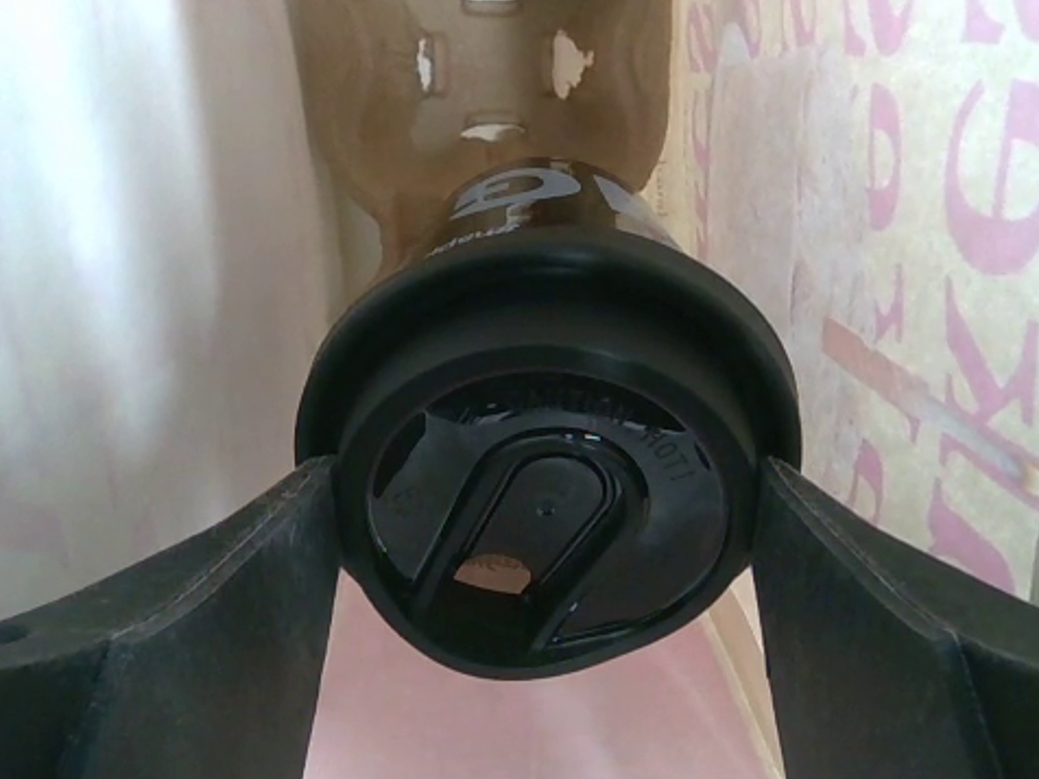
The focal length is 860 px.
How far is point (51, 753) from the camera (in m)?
0.061
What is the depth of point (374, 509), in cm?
14.2
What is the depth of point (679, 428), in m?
0.131
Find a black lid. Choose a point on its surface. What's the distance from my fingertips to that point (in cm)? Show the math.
Where the fingertips would meet: at (549, 478), depth ≈ 14.9 cm
Black lid: at (548, 411), depth ≈ 13.2 cm
Ahead = object depth - fingertip depth = 13.2 - 14.9 = -1.7 cm
Right of the fingertips ≈ 0.0 cm
Down from the fingertips ≈ -1.2 cm
Distance = sqrt(ahead^2 + right^2 + down^2) = sqrt((-1.7)^2 + 0.0^2 + (-1.2)^2) = 2.1 cm
